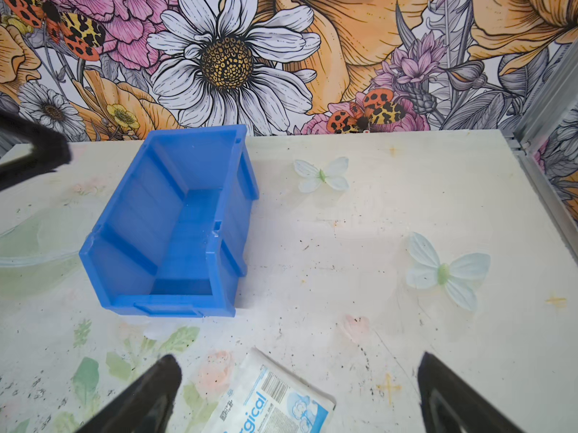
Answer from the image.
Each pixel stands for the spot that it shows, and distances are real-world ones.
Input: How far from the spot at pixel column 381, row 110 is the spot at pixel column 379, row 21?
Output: Looks like 14 centimetres.
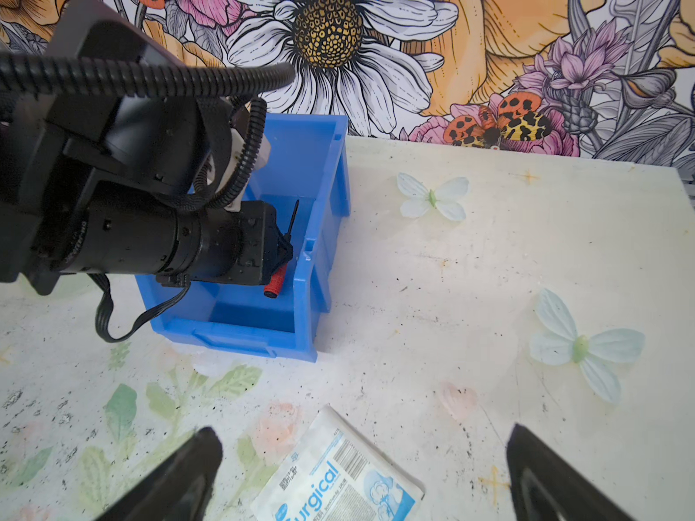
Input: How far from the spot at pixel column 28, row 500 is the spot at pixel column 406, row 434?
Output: Looks like 34 centimetres.
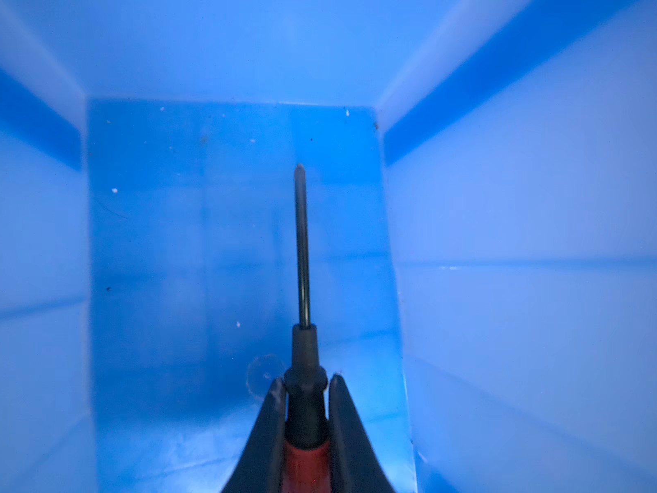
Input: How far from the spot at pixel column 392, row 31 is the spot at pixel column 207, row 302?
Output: Looks like 12 centimetres.
